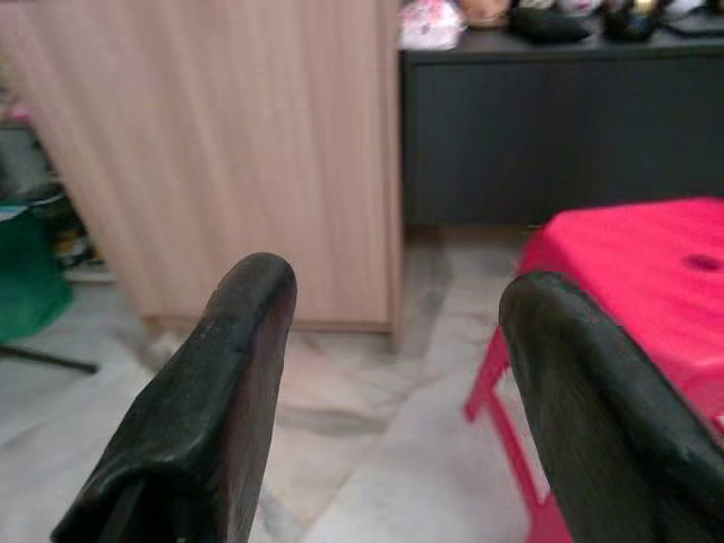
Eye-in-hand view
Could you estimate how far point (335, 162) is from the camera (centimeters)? 73.2 cm.
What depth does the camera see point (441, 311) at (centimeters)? 109.7 cm.
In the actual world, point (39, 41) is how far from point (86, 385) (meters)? 0.661 m.
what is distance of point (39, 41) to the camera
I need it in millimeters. 656 mm.
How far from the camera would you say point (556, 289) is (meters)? 0.087 m.
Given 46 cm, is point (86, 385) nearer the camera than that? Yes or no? No.
